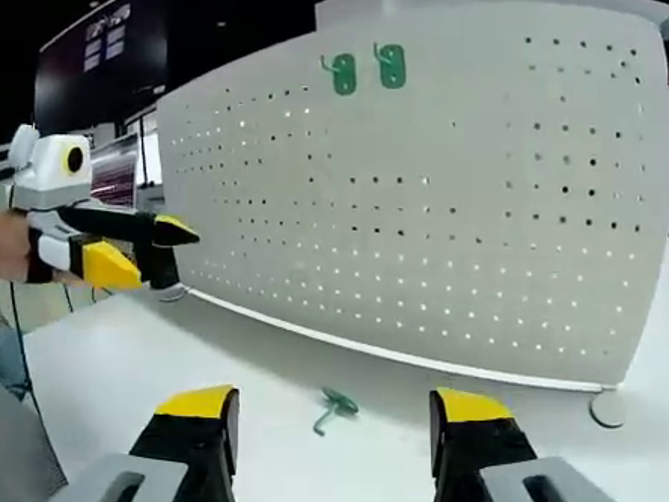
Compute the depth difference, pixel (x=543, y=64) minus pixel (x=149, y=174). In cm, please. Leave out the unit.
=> -425.2
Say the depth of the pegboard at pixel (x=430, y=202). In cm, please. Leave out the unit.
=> 28.6
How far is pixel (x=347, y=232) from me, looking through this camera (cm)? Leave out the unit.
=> 34.3
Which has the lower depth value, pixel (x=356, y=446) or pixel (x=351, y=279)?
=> pixel (x=356, y=446)
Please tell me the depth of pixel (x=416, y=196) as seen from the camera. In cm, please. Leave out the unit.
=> 29.1
